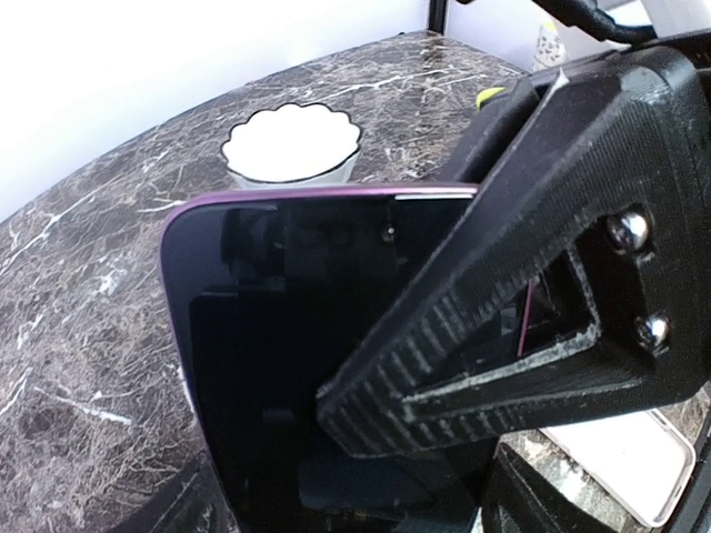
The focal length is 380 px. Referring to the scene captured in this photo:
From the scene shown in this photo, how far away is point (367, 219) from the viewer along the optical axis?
6.4cm

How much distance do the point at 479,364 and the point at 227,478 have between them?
2.66 inches

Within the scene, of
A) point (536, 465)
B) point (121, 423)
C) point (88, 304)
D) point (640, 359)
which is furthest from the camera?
point (88, 304)

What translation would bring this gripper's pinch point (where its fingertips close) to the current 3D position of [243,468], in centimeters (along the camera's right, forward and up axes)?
(-2.7, -1.0, 0.5)

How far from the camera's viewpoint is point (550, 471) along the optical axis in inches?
8.22

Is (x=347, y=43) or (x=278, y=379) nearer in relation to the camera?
(x=278, y=379)

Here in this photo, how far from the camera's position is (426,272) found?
0.06 m

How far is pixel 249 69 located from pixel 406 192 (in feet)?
1.98

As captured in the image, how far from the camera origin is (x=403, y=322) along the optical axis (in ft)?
0.20

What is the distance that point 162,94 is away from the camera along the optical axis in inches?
19.06

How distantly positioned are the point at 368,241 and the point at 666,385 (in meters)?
0.06

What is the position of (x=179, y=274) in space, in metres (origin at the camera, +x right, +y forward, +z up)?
(-0.031, 0.067, -0.001)

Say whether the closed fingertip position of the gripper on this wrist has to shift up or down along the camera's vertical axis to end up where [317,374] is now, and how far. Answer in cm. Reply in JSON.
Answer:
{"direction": "up", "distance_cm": 3.3}

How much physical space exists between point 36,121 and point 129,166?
6.62 inches

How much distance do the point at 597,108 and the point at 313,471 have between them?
9.2 cm

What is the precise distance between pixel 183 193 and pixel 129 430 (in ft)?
0.82

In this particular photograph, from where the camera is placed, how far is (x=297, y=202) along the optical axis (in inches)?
2.48

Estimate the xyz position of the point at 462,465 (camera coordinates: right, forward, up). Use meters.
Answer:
(0.029, 0.083, -0.049)

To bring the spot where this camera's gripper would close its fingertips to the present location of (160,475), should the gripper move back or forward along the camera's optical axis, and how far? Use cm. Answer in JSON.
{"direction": "forward", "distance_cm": 12.2}

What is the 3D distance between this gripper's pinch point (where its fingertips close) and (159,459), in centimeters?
20.2

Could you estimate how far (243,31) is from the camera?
501 mm

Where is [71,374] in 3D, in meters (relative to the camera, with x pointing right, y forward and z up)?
(-0.233, 0.257, -0.091)

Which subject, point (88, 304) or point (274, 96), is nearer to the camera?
point (88, 304)

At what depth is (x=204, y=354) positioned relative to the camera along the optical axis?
72 mm

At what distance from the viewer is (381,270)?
66 millimetres

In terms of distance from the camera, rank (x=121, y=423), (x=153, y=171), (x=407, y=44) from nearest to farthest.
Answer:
(x=121, y=423)
(x=153, y=171)
(x=407, y=44)
